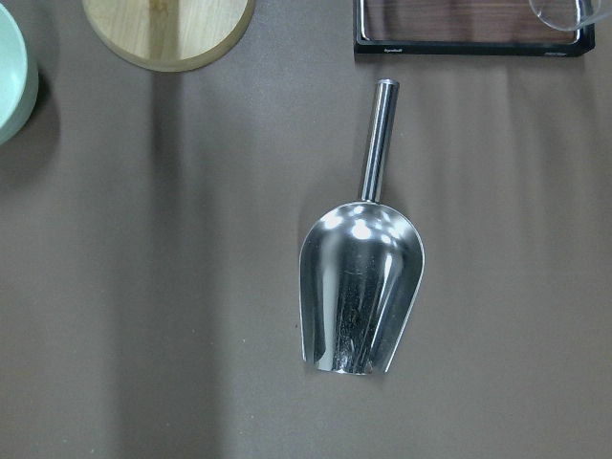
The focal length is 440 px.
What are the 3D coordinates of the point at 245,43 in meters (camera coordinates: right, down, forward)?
(-0.054, -0.162, 0.388)

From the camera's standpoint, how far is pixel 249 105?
1.266 feet

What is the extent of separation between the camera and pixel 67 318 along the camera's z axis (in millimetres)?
369

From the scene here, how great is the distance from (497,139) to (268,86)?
0.210 m

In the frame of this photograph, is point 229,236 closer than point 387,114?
No

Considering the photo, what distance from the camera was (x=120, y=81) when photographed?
381 millimetres

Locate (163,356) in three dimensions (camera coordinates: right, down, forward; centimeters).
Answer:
(-12.0, 10.8, 37.2)

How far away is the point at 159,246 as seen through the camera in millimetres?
376

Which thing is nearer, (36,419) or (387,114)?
(387,114)

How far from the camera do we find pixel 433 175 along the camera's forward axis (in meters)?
0.391

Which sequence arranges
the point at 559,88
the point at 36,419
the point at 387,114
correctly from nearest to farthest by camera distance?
the point at 387,114 → the point at 36,419 → the point at 559,88

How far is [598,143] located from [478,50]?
0.454 feet

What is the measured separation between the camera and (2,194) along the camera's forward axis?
0.371m

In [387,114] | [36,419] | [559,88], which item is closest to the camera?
[387,114]

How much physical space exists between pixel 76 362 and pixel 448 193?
34.9cm

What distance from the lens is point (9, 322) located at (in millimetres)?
366

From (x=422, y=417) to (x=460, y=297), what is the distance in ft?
0.355

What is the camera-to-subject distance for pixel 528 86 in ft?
1.310

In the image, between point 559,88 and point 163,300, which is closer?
point 163,300

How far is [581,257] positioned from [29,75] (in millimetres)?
479

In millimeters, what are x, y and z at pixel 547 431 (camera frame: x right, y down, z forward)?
(210, 178, 385)

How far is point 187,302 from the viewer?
1.230 ft
